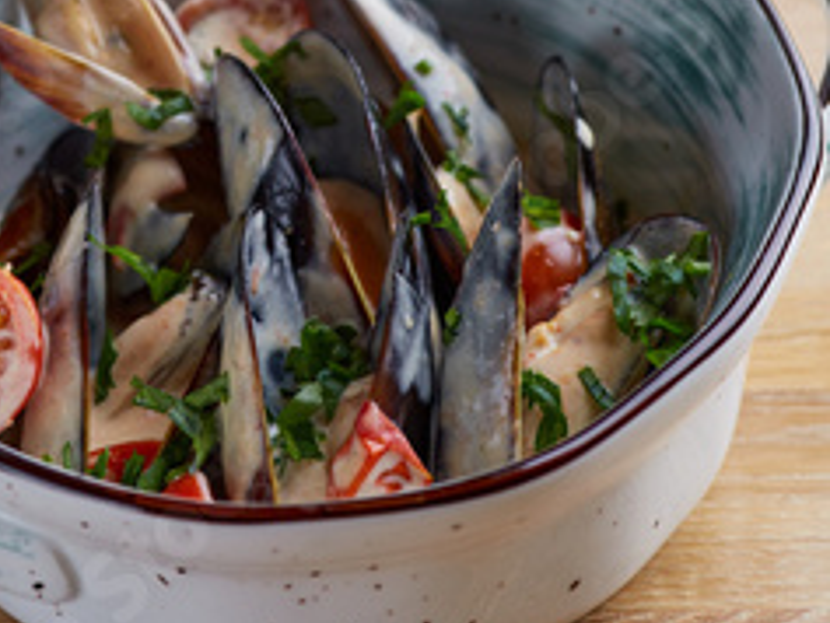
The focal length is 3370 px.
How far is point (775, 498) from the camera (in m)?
0.530
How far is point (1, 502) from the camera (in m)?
0.465
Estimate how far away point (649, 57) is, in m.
0.548
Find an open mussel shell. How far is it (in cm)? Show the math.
Location: (267, 274)
Edges: (264, 85), (267, 498)
Apparent size = sqrt((267 - 264)^2 + (498 - 85)^2) = 413 px
Physical size: about 6.2 cm
Depth = focal length * physical size / apparent size = 3370 * 6.2 / 413 = 50.6 cm
